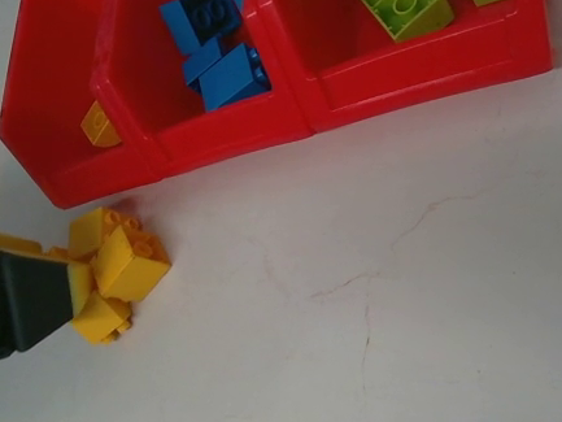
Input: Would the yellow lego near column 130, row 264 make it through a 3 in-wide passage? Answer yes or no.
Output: yes
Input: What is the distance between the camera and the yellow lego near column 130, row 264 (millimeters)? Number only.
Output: 330
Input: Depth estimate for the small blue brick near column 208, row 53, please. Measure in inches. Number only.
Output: 12.7
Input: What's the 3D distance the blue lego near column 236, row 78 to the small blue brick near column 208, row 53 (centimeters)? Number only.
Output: 3.7
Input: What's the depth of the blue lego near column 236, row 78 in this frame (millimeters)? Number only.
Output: 304
